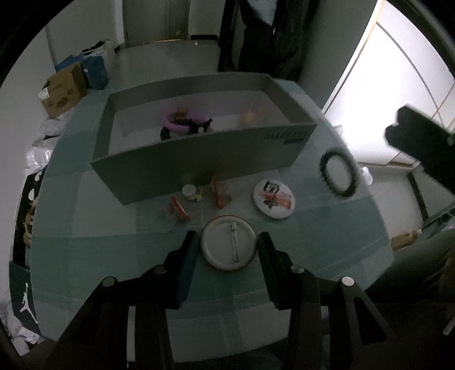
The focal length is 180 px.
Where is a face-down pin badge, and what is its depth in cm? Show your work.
Pixel: (227, 246)
Opposite edges: (228, 215), (228, 271)
Size in the image = 271 - 215 = 56 px
Real size ≈ 3.9 cm
Depth = focal length × real size / size in the image = 180 × 3.9 / 56 = 12.5 cm
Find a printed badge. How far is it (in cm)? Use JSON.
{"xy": [273, 198], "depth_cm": 15.2}
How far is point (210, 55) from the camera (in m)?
1.277
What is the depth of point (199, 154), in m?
0.118
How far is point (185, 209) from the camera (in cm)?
14.3
